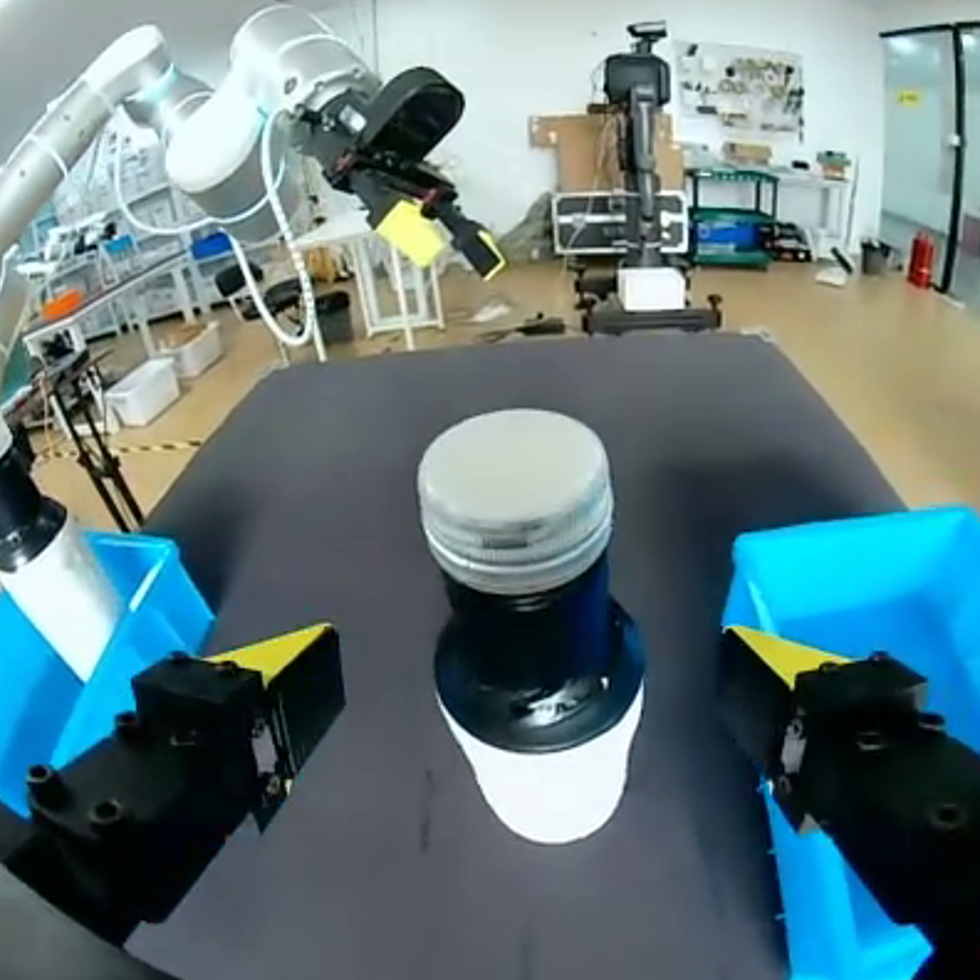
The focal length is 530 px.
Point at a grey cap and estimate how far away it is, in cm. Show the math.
Location: (513, 481)
Opposite edges: (421, 502), (612, 502)
Size in pixels = 612 - 421 = 191 px
Physical size ≈ 3.8 cm
Distance from the camera = focal length · physical size / size in pixels = 530 · 3.8 / 191 = 10.5 cm
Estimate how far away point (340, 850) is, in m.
0.184
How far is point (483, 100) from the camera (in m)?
3.397
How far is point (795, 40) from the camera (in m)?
3.006
